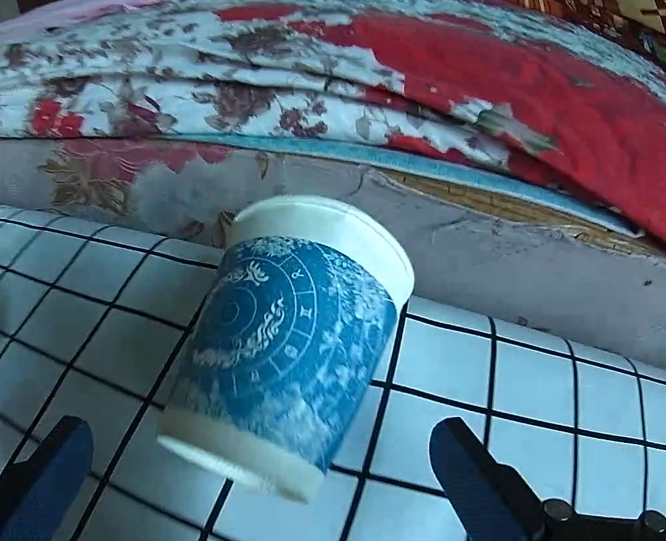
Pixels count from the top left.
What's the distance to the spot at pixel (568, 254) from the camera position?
20.0 cm
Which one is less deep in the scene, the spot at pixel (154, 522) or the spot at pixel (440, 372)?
The spot at pixel (154, 522)
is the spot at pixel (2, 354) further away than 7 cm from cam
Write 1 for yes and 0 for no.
1
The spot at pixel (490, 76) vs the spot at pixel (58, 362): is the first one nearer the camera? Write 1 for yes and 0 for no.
0
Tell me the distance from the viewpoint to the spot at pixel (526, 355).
17.3 cm
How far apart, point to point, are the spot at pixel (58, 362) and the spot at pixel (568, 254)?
26.7 cm
